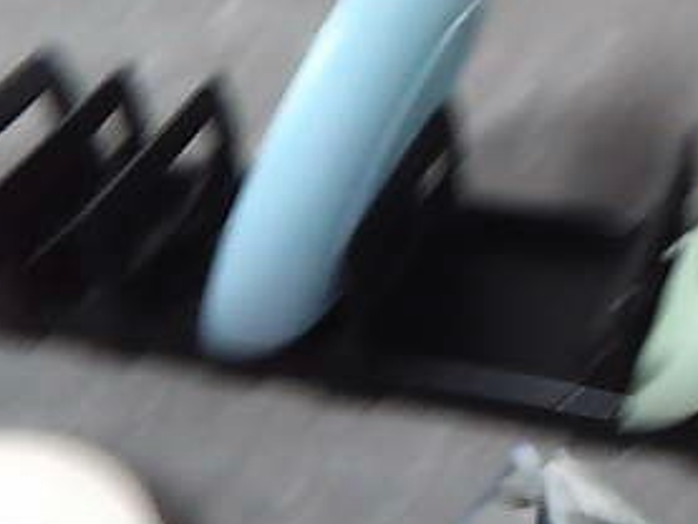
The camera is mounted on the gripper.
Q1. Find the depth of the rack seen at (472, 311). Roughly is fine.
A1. The depth is 50 centimetres.

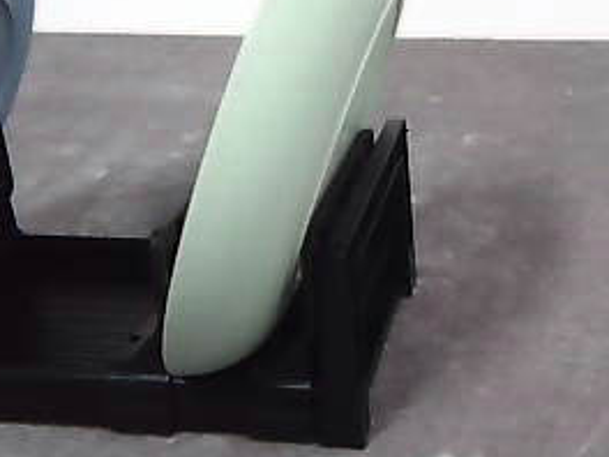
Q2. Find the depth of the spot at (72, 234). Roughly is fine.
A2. The depth is 54 centimetres.

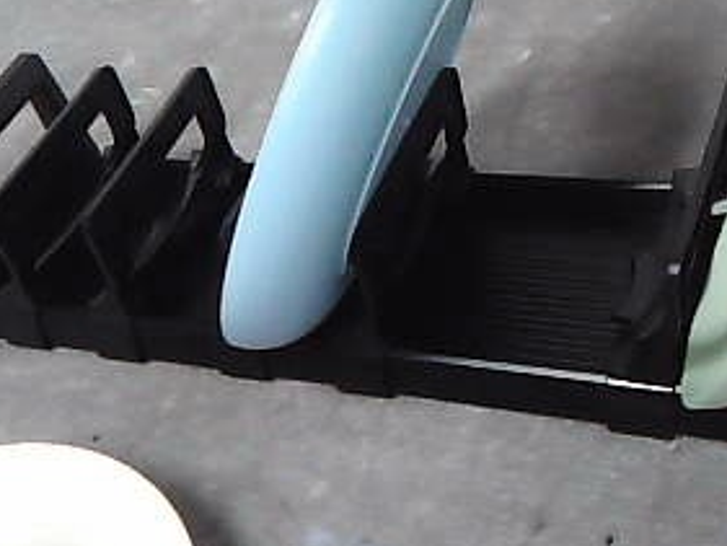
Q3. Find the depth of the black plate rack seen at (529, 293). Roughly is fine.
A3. The depth is 47 centimetres.

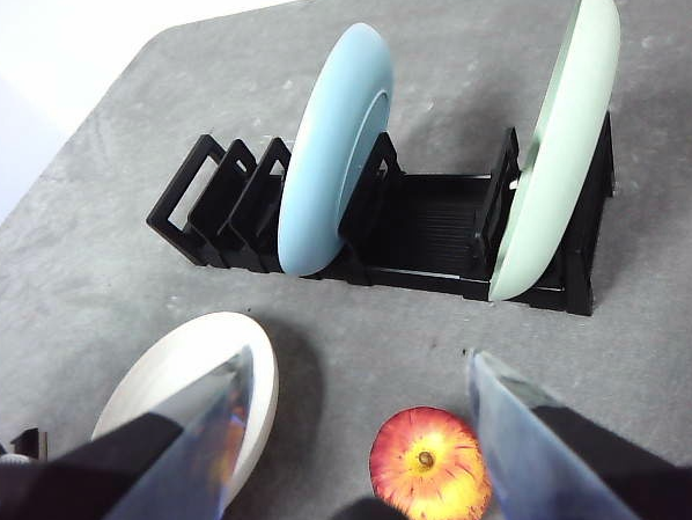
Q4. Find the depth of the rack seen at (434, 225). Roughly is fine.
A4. The depth is 46 centimetres.

